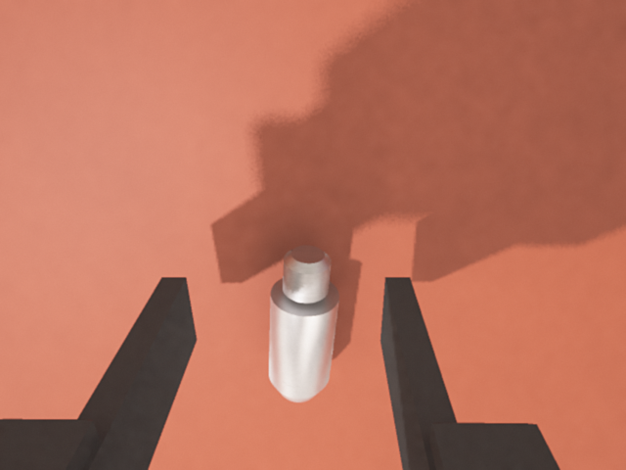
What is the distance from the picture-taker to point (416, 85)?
0.109 metres

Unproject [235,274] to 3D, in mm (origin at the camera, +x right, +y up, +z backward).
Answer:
(-25, -13, -139)

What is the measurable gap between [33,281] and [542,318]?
6.62 inches

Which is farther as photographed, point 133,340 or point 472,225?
point 472,225

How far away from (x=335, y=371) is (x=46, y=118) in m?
0.122

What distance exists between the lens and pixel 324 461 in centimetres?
18.9

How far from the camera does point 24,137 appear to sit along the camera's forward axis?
0.117m

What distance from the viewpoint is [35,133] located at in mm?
116

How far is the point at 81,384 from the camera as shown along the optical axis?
0.166 metres

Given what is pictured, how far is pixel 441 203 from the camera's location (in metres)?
0.126

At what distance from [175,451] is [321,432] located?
2.51 inches

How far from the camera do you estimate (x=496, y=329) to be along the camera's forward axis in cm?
15.0

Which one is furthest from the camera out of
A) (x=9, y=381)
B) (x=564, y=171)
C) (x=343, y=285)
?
(x=9, y=381)

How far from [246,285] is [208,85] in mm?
63

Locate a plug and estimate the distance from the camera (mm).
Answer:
(302, 324), 122 mm

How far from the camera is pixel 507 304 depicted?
0.473 feet

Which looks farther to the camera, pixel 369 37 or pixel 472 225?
pixel 472 225

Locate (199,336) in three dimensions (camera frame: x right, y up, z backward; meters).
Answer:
(-0.040, -0.035, -0.153)
